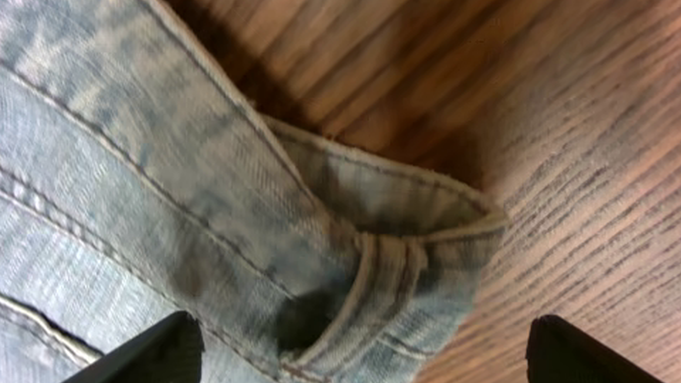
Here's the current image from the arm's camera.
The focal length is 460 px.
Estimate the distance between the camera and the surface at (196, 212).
100mm
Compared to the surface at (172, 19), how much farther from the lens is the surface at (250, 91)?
28mm
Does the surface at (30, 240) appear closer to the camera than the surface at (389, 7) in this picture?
No
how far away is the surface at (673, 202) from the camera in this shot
108mm
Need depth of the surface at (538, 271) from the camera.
123mm
